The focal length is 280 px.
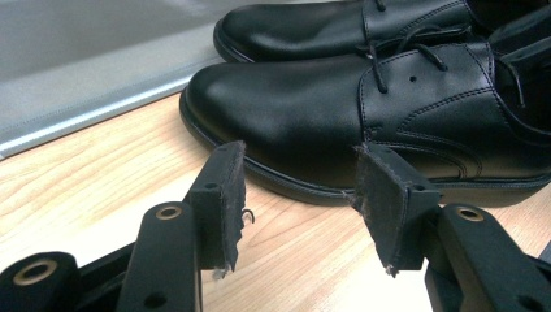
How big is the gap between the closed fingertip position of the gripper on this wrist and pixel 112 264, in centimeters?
7.0

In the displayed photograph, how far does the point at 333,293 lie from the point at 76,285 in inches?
5.92

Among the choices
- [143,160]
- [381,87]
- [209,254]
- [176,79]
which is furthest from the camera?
[176,79]

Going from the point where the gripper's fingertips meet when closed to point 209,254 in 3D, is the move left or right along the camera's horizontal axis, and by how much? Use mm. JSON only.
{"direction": "left", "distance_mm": 28}

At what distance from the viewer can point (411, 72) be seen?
183 mm

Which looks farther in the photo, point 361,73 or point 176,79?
point 176,79

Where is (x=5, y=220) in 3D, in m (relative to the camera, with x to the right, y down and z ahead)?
(-0.172, 0.041, 0.179)

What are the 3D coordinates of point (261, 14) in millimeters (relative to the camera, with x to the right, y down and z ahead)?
(-13, -129, 257)

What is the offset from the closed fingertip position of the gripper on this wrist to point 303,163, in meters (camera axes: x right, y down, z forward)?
(0.009, -0.003, 0.075)

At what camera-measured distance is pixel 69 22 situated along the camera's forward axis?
0.300 meters

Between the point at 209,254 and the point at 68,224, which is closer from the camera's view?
the point at 209,254

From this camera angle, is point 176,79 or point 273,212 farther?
point 176,79

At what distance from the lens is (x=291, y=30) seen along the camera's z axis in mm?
247

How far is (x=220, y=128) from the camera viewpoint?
0.191 metres

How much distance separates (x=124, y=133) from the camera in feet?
0.742

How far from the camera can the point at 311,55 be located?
0.244 meters

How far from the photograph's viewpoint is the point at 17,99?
23.3 cm

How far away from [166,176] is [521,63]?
24.3 cm

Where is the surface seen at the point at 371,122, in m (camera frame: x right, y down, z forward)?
(0.060, -0.021, 0.178)

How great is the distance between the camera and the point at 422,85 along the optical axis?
0.179m

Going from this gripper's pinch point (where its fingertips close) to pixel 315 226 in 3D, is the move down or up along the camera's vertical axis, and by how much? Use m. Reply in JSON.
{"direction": "down", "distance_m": 0.042}

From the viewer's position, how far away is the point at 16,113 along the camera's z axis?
0.224 metres

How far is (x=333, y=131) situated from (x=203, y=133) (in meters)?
0.091

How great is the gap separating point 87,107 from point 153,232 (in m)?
0.220

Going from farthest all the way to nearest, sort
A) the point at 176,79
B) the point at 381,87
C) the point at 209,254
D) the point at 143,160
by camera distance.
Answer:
the point at 176,79
the point at 143,160
the point at 381,87
the point at 209,254

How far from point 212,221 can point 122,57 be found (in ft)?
0.870

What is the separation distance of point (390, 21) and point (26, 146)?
304 mm
